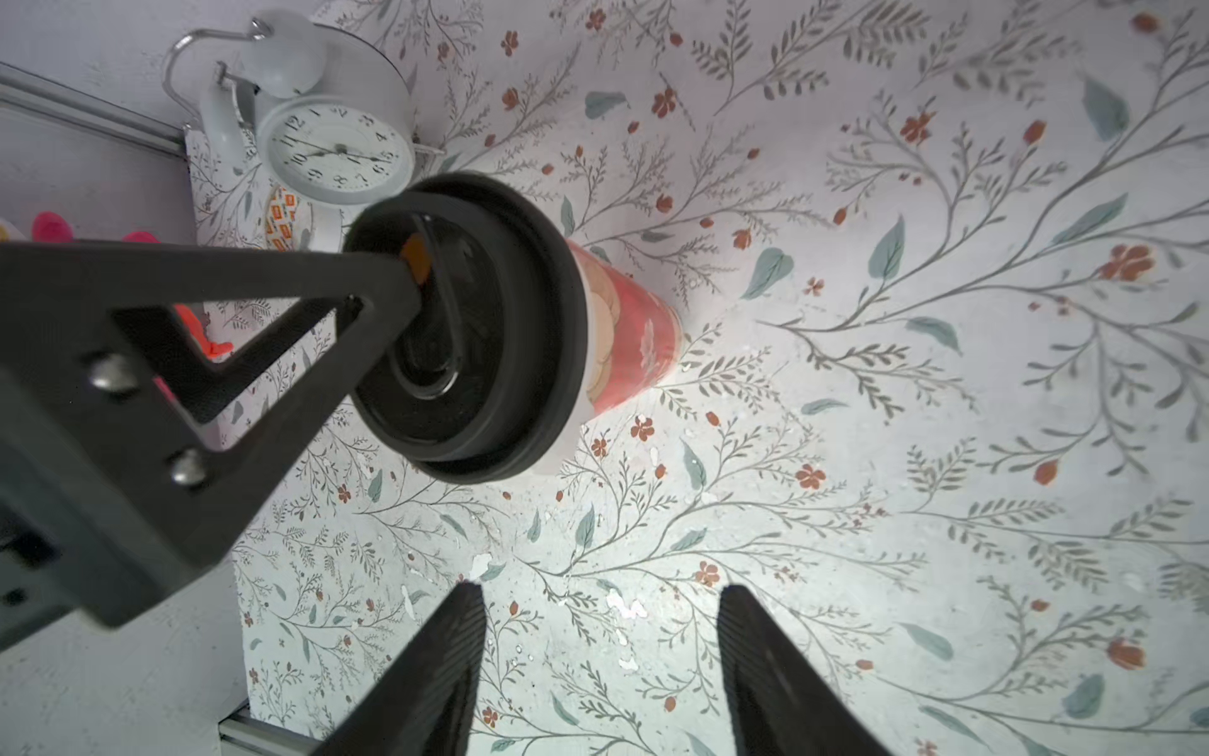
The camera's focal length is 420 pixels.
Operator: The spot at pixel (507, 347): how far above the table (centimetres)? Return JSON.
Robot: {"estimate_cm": 18.9}
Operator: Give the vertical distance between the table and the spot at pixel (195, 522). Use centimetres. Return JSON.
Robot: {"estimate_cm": 23.3}
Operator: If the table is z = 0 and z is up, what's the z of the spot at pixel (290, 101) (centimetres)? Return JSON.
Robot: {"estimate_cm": 11.2}
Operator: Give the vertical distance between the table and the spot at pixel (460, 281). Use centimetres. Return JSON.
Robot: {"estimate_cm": 18.6}
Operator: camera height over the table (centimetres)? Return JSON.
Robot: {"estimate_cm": 27.5}
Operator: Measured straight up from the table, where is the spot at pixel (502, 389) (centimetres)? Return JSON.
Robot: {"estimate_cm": 18.9}
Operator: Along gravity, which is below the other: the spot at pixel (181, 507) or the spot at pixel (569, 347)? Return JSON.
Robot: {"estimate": "spot at pixel (569, 347)"}
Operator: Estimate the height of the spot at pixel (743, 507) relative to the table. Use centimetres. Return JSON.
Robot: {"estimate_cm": 0.0}
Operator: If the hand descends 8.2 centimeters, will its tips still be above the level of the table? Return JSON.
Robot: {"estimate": true}
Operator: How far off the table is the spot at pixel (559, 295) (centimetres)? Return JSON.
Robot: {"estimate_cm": 17.4}
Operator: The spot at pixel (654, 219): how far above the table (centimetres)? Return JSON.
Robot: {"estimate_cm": 0.0}
